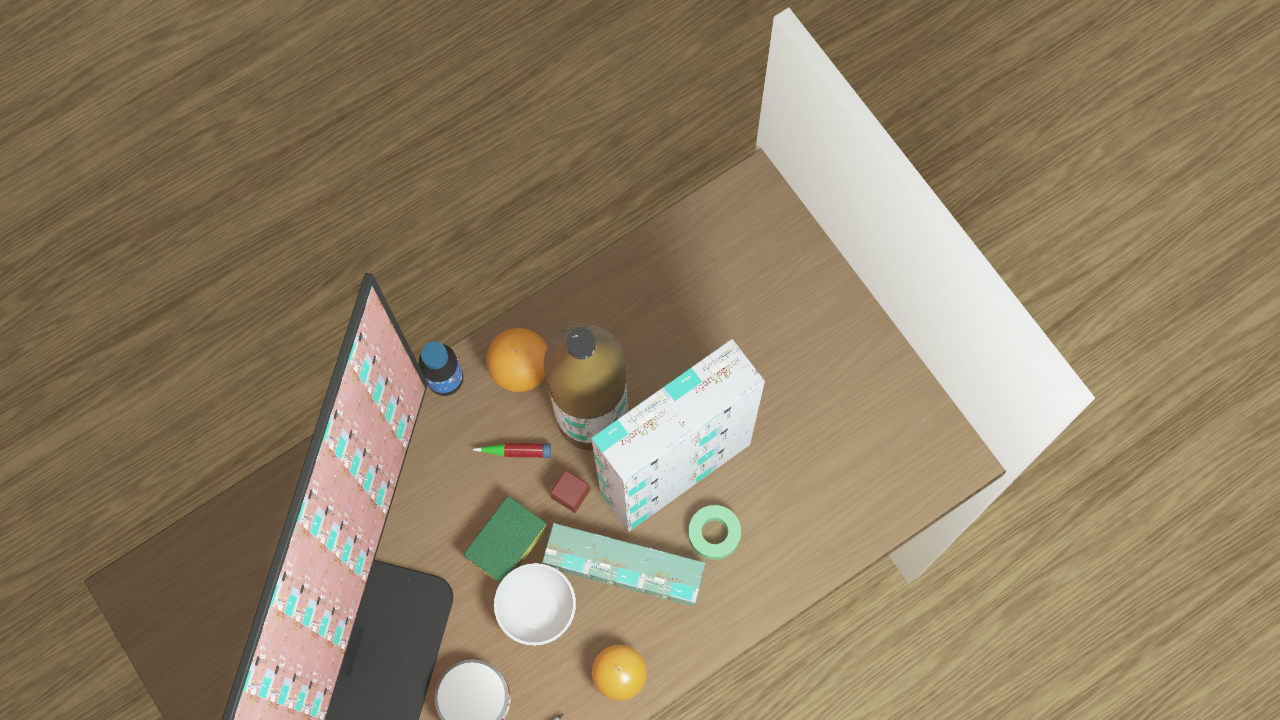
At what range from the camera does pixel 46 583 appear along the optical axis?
281.8 centimetres

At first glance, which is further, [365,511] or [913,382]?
[913,382]

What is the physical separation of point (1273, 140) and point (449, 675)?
1940 mm

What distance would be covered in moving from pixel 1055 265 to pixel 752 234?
1.07 metres

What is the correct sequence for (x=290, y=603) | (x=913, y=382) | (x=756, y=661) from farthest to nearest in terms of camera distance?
(x=756, y=661)
(x=913, y=382)
(x=290, y=603)

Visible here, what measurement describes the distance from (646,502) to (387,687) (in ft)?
1.22

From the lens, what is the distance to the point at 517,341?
196.8 centimetres

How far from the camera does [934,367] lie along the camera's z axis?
200.3 centimetres

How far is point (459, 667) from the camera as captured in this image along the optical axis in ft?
6.22

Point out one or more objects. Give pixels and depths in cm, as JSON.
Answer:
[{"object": "box", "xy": [678, 435], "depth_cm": 170.6}, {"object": "bottle", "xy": [441, 368], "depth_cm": 194.0}]

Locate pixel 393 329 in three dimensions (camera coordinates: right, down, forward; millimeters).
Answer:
(-250, -31, 1672)

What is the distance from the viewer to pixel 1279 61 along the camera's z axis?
306.6 centimetres

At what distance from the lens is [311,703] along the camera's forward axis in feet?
5.62

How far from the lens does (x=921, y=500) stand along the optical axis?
1.98 meters

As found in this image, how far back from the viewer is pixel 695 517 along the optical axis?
1958 millimetres

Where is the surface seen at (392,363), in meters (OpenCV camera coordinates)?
(-0.256, 0.004, 1.704)

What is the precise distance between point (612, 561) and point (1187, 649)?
1.29 m

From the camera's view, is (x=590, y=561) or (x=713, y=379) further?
(x=590, y=561)
